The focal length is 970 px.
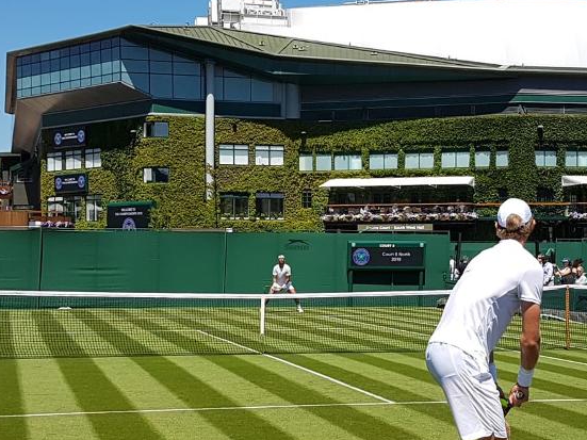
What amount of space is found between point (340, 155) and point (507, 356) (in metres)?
53.2

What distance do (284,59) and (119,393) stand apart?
56897 mm

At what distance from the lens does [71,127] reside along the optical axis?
7576cm

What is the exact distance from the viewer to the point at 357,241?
3841 centimetres

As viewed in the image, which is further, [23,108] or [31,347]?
[23,108]

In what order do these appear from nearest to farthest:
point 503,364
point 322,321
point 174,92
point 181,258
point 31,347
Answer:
point 503,364, point 31,347, point 322,321, point 181,258, point 174,92

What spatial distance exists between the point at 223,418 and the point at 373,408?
197 centimetres

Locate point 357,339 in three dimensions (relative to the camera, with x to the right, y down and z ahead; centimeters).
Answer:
(154, 288, 2324)

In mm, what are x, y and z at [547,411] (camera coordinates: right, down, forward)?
(3140, 2375, 11765)

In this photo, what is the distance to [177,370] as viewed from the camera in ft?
54.9

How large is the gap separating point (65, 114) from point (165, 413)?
67112 millimetres

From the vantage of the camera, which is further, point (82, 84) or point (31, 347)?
point (82, 84)

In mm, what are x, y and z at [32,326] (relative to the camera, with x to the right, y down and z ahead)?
(-7076, 2902, 26685)

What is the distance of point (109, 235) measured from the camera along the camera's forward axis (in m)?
35.4

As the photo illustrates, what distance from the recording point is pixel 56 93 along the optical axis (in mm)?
72215

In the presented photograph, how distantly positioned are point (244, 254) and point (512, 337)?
48.8ft

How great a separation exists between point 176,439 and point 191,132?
60313 mm

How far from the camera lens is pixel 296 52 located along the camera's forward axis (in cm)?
7038

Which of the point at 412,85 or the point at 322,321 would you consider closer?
the point at 322,321

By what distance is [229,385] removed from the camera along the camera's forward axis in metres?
14.7

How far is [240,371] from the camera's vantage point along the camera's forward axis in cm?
1654

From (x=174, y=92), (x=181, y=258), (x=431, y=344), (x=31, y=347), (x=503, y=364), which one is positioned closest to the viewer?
(x=431, y=344)

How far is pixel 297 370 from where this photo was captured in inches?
654
